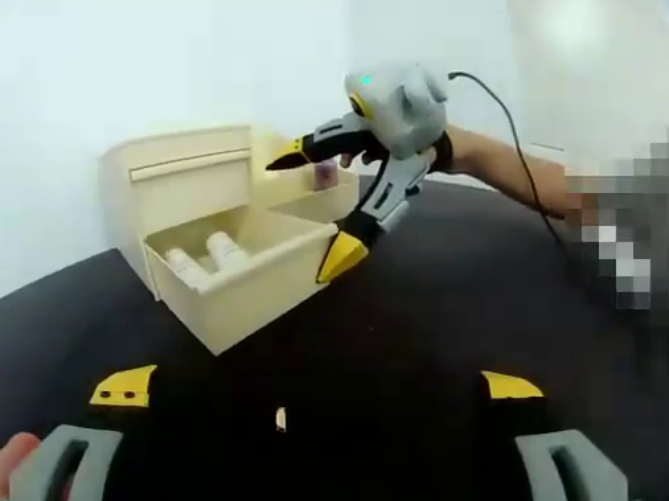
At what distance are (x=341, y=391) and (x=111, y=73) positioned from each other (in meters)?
0.502

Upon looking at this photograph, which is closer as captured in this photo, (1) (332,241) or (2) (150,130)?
(1) (332,241)

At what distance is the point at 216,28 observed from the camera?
373 mm

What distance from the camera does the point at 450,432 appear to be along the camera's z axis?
0.356ft

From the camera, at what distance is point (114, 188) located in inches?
8.64

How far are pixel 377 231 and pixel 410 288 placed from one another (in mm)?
61

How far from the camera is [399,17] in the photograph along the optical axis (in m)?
0.592

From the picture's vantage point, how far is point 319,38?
0.599 metres

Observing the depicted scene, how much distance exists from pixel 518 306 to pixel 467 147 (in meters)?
0.160

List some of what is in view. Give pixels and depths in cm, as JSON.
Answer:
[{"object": "cream cabinet", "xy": [177, 184], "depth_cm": 21.2}]

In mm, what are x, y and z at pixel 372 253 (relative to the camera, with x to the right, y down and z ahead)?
(42, 3, 314)

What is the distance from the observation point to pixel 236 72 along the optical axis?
44.8cm

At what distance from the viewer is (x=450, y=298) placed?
0.224m

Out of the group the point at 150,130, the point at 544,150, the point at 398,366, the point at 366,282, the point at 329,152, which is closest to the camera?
the point at 398,366

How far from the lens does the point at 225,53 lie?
413mm

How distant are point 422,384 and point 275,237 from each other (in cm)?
19.4

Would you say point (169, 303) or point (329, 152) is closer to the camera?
point (169, 303)

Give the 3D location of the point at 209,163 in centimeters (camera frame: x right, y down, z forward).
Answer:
(-11.4, -8.0, 23.0)
